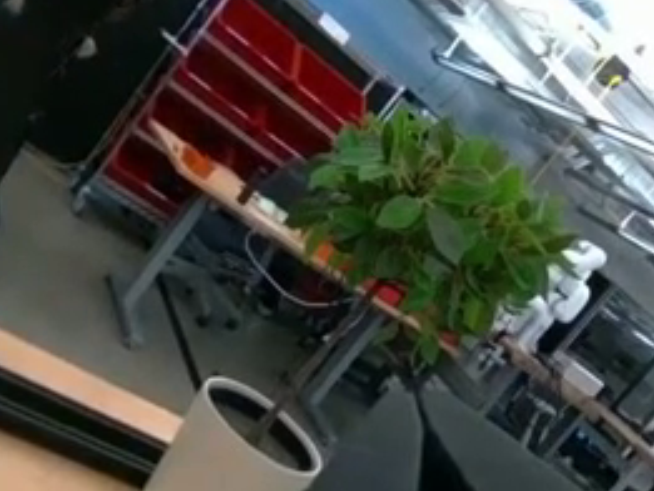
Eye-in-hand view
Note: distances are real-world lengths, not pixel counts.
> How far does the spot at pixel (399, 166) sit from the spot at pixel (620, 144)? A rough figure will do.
The distance is about 5.3 m.
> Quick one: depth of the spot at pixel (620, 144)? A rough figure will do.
It's about 5.4 m away.
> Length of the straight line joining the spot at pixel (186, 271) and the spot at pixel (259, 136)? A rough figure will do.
Somewhere around 0.8 m.
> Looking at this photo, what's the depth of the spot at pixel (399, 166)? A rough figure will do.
Roughly 0.5 m.
